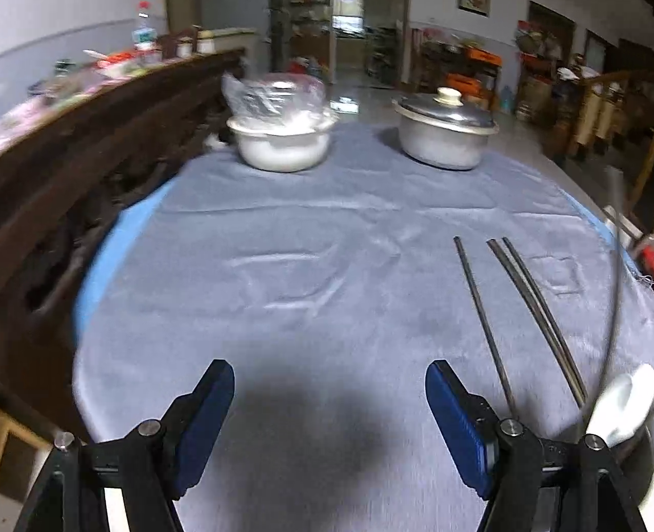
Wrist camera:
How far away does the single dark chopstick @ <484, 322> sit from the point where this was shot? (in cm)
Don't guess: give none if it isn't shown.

Around 28.1 centimeters.

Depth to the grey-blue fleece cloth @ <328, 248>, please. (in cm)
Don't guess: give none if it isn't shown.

Around 35.6 centimeters.

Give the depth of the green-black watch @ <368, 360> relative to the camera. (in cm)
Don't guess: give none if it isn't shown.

none

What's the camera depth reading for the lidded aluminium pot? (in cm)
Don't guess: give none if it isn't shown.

Around 47.9 centimeters.

